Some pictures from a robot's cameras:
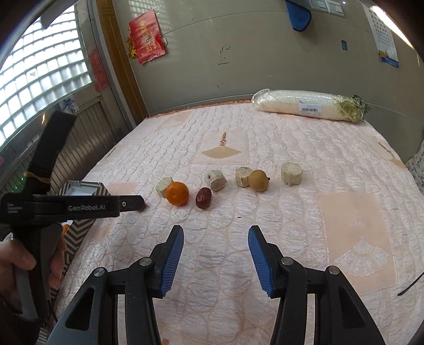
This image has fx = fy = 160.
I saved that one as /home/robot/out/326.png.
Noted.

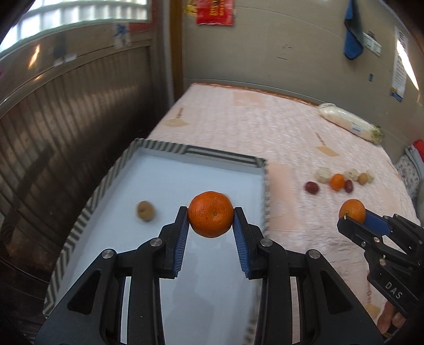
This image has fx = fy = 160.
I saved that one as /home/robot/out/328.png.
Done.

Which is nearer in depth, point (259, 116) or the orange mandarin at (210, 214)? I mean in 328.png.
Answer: the orange mandarin at (210, 214)
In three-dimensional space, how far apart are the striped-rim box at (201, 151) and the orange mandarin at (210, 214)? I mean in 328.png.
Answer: 0.162 m
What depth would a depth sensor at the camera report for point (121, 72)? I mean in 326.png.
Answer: 0.559 m
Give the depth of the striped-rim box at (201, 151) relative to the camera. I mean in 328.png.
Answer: 0.254 m
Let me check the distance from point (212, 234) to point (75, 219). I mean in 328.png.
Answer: 0.350 m
